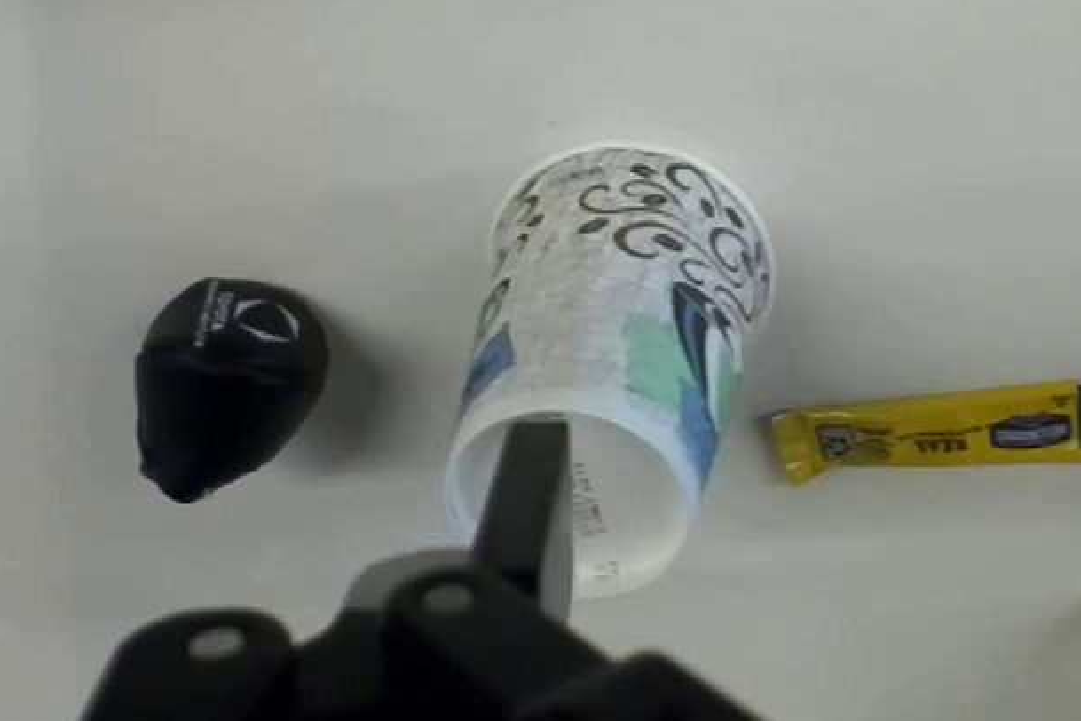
If this photo is mirrored horizontally, which side of the black pouch near [235, 341] will the yellow packet near [1032, 421] be on, left or right?
left
Suppose the black pouch near [235, 341] is pushed on its right side, camera view. Does it slide toward the yellow packet near [1032, 421]?
no
